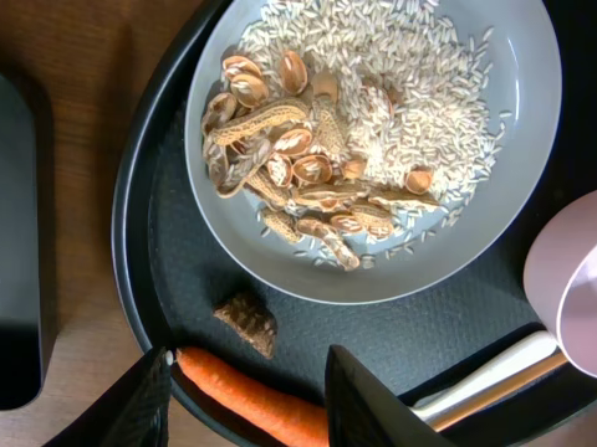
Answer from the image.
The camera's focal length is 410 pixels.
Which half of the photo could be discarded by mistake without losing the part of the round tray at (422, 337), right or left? left
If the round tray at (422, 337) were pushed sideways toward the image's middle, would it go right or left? left
